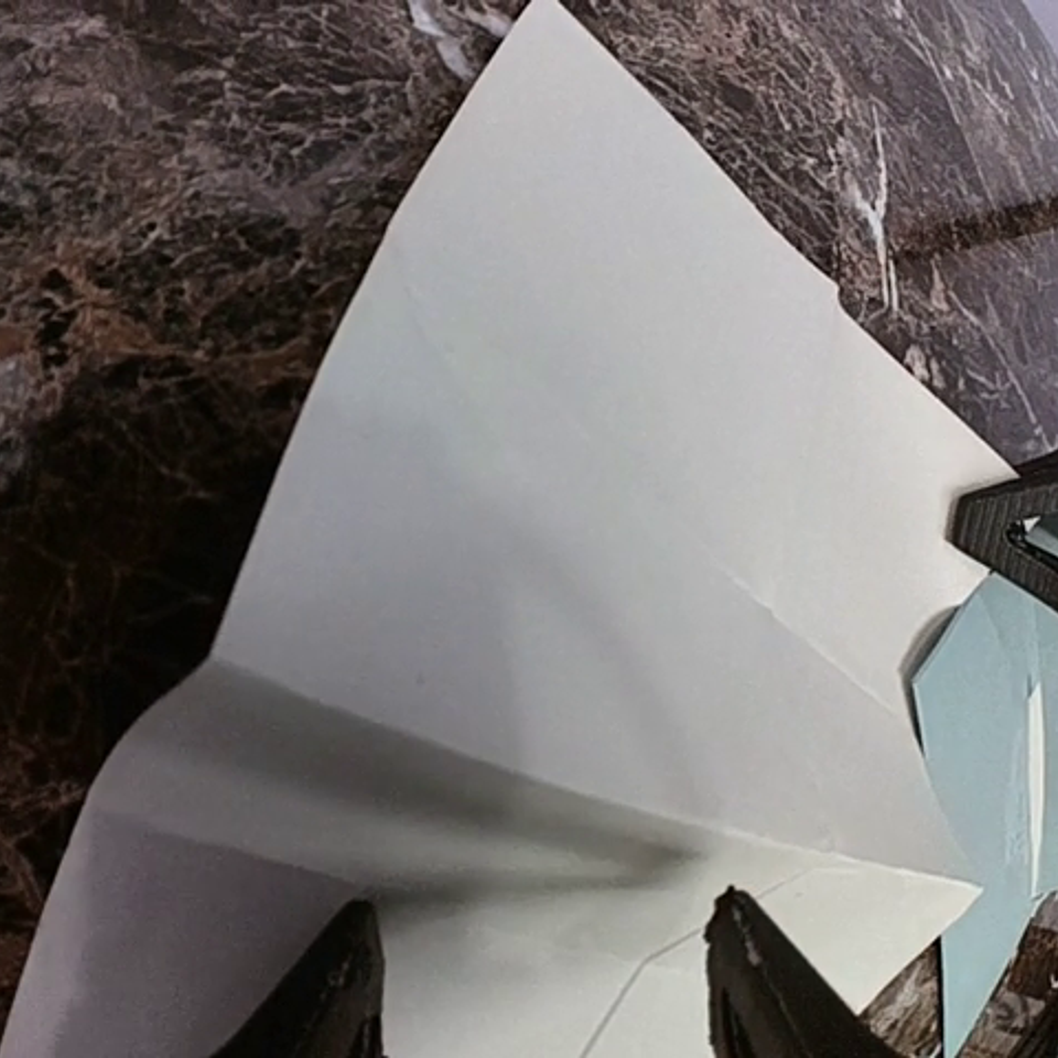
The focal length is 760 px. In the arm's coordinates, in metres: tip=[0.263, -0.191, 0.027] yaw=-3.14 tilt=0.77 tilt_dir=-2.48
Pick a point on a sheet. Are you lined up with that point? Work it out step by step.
Sheet: pixel (600, 571)
Going straight down, the gripper lands at: (491, 899)
Gap right in the picture ≈ 0.021 m
Gap up in the picture ≈ 0.049 m
Picture right, in the arm's axes = (cos(yaw), sin(yaw)) = (cos(-3.14), sin(-3.14)) = (-1.000, -0.002)
Picture up, in the arm's axes = (-sin(yaw), cos(yaw)) = (0.002, -1.000)
Move = gap right × picture right + gap up × picture up = 0.021 × (-1.000, -0.002) + 0.049 × (0.002, -1.000) = (-0.021, -0.049) m
Target = tip + move = (0.263, -0.191) + (-0.021, -0.049) = (0.242, -0.240) m
Length of the move = √((-0.021)² + (-0.049)²) = 0.053 m
Lined up (within 0.02 m)? 0.053 ≥ 0.02, so no
